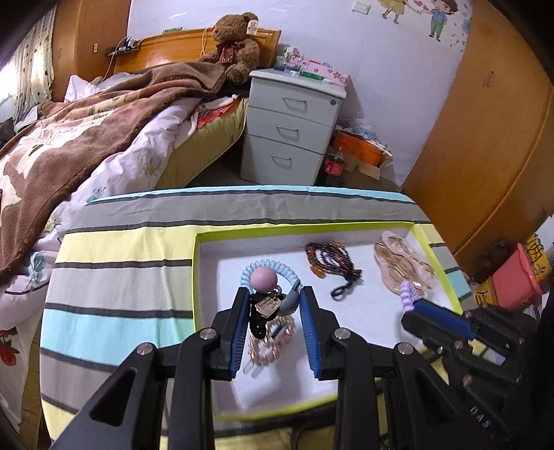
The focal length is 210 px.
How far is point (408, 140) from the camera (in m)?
1.05
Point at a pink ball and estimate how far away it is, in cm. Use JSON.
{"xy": [262, 278], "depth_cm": 11.3}
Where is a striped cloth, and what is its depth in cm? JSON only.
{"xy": [120, 289], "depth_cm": 15.6}
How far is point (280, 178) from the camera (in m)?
1.03
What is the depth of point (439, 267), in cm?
20.7
